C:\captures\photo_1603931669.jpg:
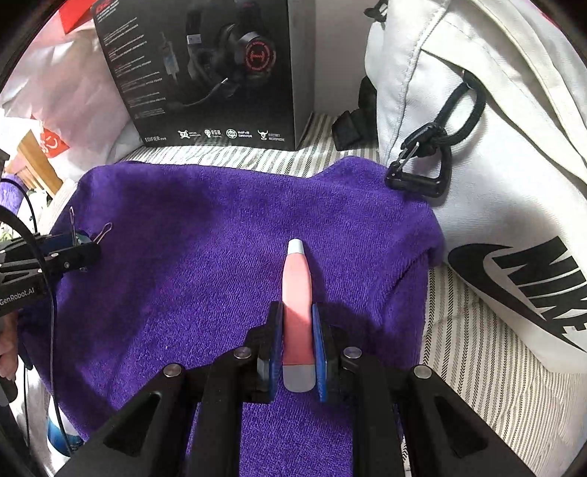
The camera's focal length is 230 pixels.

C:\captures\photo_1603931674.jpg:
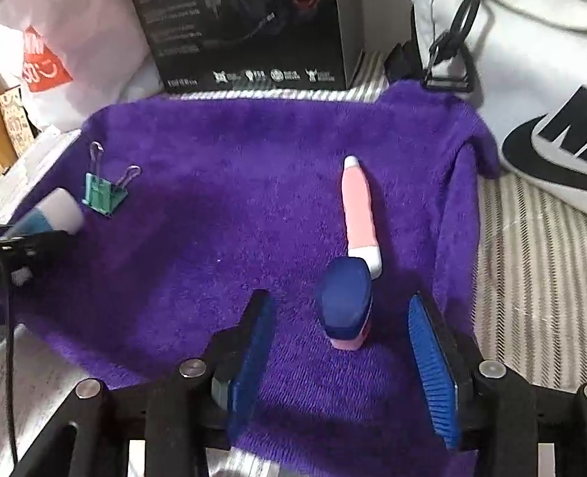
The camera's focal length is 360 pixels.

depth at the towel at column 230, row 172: 25.7 cm
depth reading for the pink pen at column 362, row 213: 19.6 cm
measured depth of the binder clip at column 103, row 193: 25.5 cm
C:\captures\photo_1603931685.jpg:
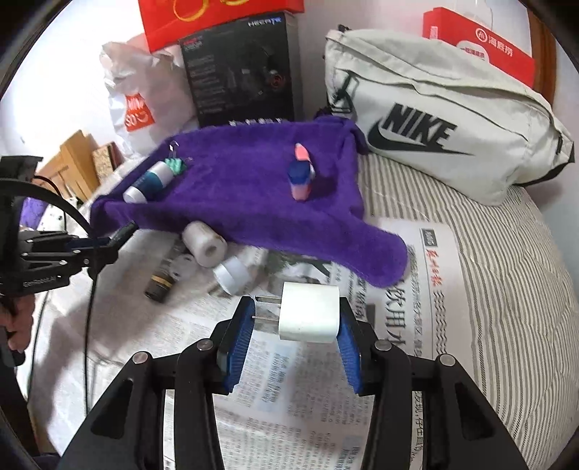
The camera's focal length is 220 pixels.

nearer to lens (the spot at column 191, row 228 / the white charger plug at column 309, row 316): the white charger plug at column 309, row 316
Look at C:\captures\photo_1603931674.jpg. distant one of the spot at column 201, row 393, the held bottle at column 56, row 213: the held bottle at column 56, row 213
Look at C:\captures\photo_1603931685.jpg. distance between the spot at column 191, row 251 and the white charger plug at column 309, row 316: 12.4 cm
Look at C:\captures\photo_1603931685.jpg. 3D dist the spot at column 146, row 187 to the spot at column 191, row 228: 13.4 cm
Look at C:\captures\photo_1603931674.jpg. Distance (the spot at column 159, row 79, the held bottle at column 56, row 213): 21.8 cm
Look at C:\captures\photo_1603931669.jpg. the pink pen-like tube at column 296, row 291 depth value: 12.1 cm
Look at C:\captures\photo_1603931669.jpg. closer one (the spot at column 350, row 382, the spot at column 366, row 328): the spot at column 350, row 382
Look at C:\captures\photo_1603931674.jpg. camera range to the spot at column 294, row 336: 17.4 cm
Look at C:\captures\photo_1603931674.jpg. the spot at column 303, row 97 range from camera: 31.7 cm
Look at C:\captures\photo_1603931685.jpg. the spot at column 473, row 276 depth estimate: 15.3 cm
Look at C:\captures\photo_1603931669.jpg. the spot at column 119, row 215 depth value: 17.6 cm
